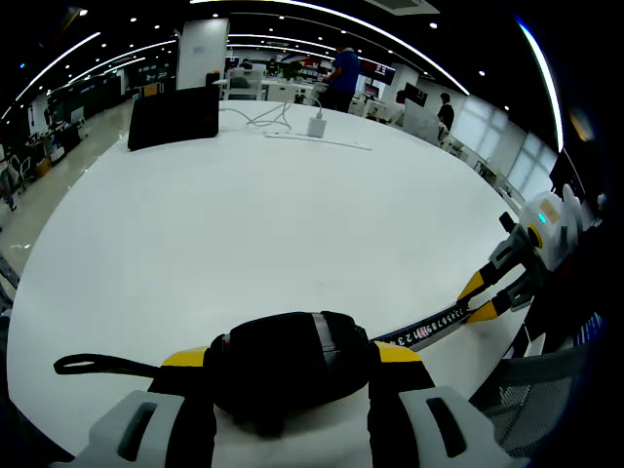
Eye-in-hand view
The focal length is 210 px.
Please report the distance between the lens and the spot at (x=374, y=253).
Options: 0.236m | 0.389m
0.236m
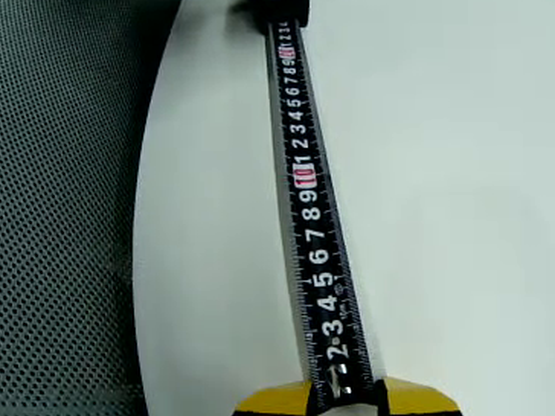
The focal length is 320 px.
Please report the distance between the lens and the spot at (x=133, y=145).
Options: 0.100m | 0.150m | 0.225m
0.225m
